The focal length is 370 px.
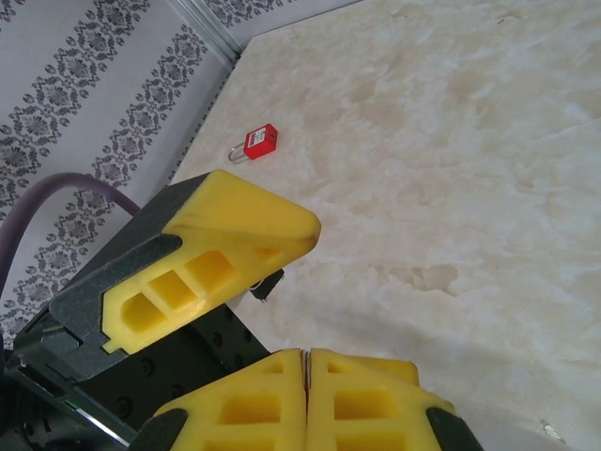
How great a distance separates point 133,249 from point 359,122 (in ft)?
1.35

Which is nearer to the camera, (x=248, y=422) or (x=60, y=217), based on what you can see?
(x=248, y=422)

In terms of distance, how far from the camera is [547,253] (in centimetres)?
27.4

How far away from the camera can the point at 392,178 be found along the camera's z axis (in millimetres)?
389

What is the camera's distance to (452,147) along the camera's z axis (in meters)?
0.36

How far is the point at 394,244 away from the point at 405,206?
0.04 metres

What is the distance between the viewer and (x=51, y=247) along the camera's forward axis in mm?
618

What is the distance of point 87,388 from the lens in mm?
107

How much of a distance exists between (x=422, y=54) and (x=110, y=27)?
0.54 m

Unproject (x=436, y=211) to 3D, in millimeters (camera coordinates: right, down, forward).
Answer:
(126, -16, 343)

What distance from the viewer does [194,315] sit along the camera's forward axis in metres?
0.10

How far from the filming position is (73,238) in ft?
2.10

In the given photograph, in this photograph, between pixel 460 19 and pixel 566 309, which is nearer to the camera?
pixel 566 309

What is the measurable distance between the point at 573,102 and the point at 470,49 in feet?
0.46

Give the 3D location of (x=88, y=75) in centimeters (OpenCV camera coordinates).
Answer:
(-36.4, -26.4, 62.8)

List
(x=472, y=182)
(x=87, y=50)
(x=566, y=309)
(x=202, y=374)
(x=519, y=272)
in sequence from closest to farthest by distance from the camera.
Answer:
(x=202, y=374)
(x=566, y=309)
(x=519, y=272)
(x=472, y=182)
(x=87, y=50)

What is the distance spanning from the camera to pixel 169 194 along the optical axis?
0.379ft

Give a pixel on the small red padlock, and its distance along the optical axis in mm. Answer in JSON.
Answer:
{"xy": [254, 142], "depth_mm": 535}
